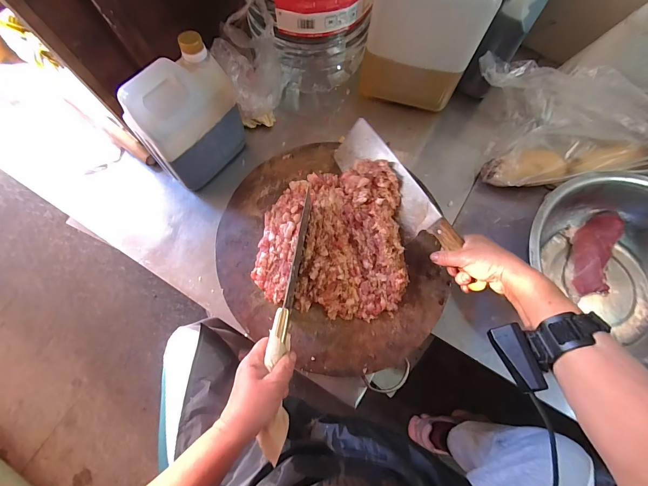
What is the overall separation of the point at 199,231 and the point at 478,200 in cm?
54.8

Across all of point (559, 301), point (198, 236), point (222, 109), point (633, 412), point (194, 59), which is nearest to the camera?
point (633, 412)

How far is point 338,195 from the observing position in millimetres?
525

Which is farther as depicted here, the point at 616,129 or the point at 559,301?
the point at 616,129

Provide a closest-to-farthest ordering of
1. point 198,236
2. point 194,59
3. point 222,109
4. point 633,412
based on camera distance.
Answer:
1. point 633,412
2. point 194,59
3. point 222,109
4. point 198,236

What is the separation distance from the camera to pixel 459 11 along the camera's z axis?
1.643ft

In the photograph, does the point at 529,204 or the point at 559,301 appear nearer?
the point at 559,301

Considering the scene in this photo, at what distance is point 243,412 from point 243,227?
0.974 feet

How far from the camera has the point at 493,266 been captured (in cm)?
38.9

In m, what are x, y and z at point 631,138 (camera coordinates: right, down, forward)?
(0.507, -0.172, 0.517)

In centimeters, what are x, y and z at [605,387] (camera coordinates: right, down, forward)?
(24.7, 12.7, 27.5)

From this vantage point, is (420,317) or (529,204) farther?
(529,204)

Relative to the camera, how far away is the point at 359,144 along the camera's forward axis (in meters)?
0.542

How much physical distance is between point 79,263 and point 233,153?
82.5 cm

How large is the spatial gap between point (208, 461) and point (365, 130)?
0.498 m

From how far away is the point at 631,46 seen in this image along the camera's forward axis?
514 millimetres

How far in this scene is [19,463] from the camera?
0.895m

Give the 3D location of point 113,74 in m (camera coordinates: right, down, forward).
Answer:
(-0.353, -0.283, 0.525)

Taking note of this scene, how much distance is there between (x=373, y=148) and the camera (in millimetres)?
523

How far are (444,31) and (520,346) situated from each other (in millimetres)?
503

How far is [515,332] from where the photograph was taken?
0.344 metres

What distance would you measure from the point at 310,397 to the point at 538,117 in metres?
0.888

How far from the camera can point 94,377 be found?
0.973 metres
